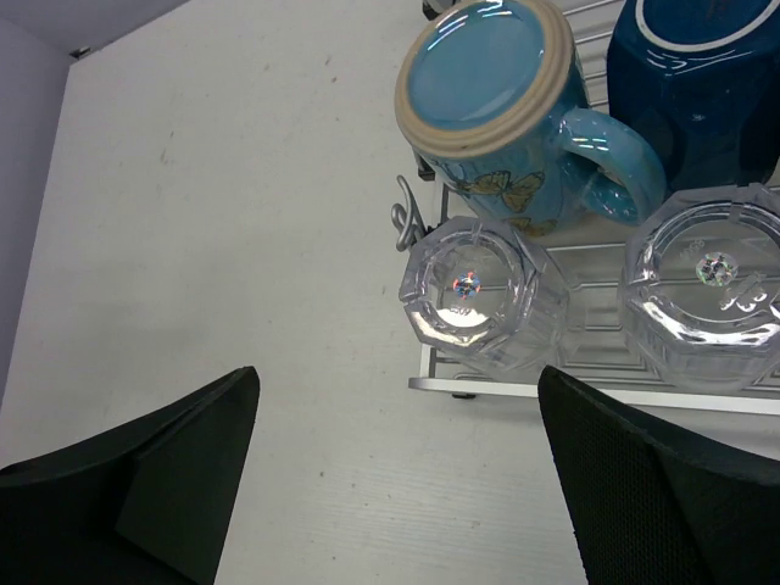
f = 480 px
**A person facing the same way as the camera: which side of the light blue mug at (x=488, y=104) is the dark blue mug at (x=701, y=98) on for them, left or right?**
Right

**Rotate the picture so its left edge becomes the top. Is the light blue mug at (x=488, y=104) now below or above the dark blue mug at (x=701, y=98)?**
Above

